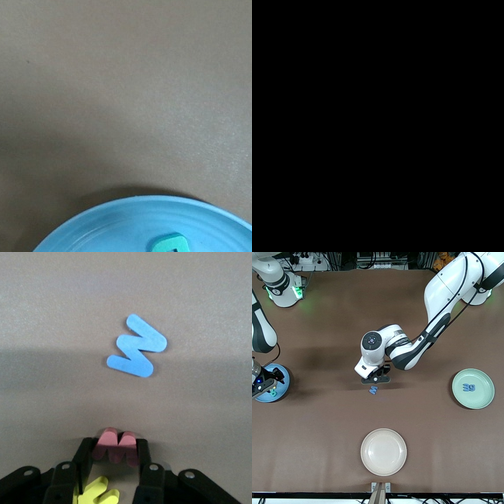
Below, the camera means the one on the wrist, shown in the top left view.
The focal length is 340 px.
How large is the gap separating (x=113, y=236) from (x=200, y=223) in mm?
56

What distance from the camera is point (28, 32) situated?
0.750 ft

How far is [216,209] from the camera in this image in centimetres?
19.7

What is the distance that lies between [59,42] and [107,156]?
8.3 cm

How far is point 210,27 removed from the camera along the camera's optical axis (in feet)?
0.742

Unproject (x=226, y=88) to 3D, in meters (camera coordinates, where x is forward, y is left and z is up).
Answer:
(0.225, -0.065, 0.024)

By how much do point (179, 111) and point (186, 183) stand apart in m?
0.047

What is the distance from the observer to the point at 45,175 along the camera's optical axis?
0.740 ft

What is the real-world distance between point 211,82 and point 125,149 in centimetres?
7.0

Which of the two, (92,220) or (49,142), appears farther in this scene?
(49,142)

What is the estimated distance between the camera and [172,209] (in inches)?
8.19

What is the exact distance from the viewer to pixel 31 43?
0.228m

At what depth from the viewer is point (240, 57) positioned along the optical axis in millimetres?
225

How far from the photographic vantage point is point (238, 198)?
0.223 metres

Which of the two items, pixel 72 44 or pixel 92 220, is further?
pixel 72 44

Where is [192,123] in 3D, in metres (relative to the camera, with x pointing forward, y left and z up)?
(0.224, -0.043, 0.001)

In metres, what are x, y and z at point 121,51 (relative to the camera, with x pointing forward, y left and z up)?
(0.227, 0.003, 0.049)

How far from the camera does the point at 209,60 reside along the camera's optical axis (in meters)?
0.225

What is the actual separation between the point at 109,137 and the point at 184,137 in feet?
0.160

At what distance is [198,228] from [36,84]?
14.2 cm
